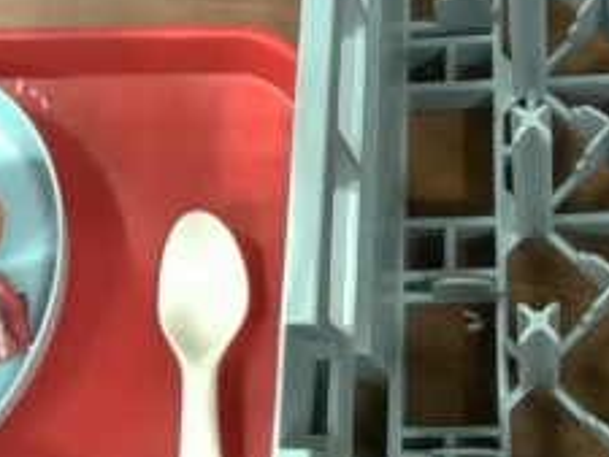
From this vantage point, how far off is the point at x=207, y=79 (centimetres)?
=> 36
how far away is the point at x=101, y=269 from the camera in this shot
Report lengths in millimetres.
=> 346
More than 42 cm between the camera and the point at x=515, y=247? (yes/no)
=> No.
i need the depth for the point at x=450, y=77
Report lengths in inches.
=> 12
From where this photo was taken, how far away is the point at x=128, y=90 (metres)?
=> 0.37
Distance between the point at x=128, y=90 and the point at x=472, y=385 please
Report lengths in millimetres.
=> 184
